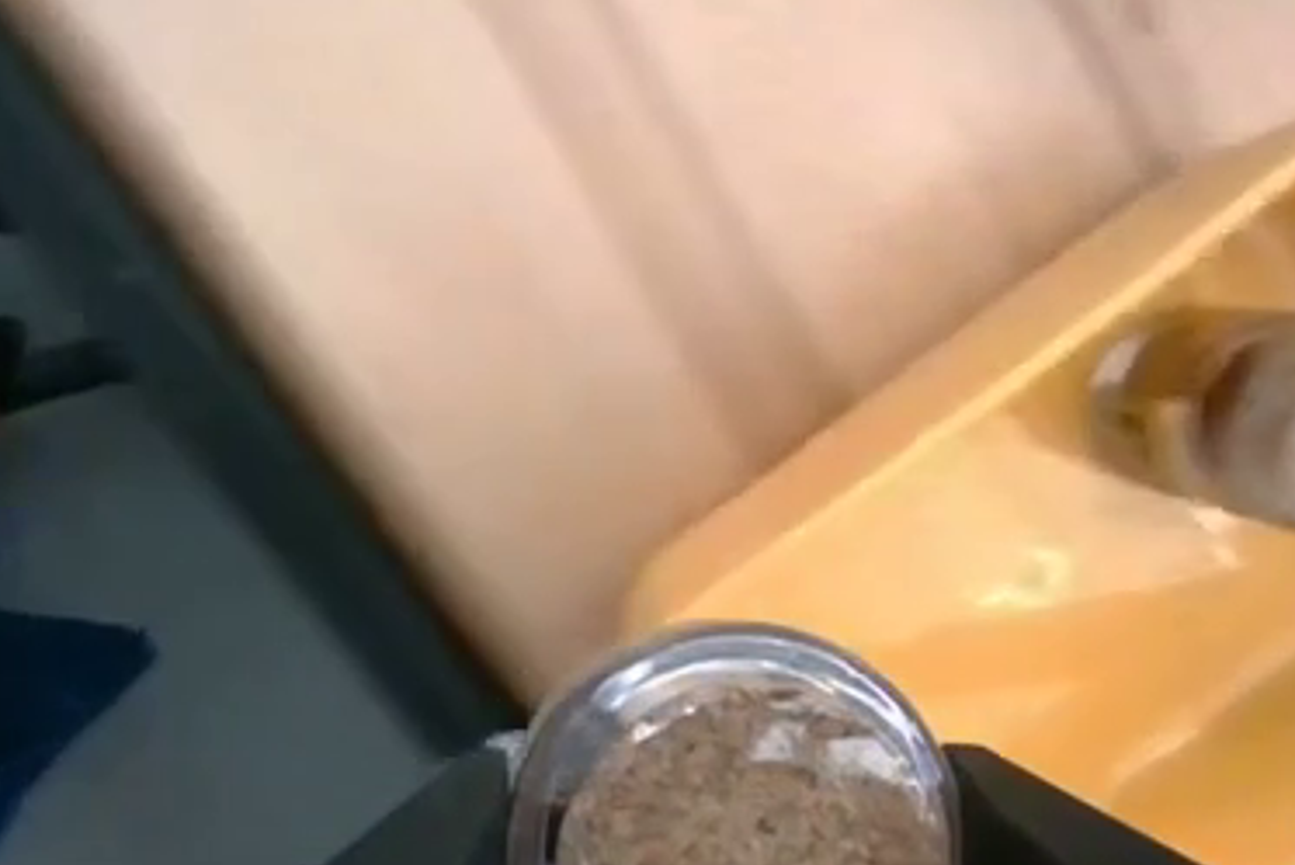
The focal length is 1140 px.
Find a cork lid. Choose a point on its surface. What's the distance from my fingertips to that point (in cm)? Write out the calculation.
Where the fingertips would meet: pixel (741, 797), depth ~ 10.9 cm
Cork lid: pixel (734, 793), depth ~ 9.1 cm
Ahead = object depth - fingertip depth = 9.1 - 10.9 = -1.8 cm
Right of the fingertips ~ -0.2 cm
Down from the fingertips ~ -0.3 cm
Distance = sqrt(ahead**2 + right**2 + down**2) = sqrt((-1.8)**2 + (-0.2)**2 + (-0.3)**2) = 1.8 cm
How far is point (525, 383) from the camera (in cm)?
24.1
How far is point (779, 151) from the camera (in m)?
0.231
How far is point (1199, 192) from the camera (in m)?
0.194
